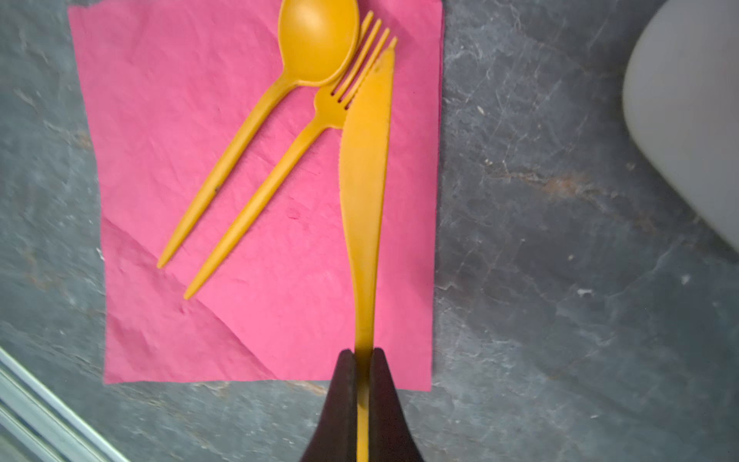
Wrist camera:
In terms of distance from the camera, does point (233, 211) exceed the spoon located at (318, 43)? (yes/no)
Yes
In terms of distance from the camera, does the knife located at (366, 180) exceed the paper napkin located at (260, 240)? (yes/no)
No
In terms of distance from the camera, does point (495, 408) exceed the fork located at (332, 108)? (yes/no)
Yes
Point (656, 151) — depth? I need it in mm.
I'd say 109 mm.
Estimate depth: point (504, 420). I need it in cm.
Roughly 16 cm.
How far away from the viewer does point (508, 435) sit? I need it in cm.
The camera is 16 cm from point (508, 435).
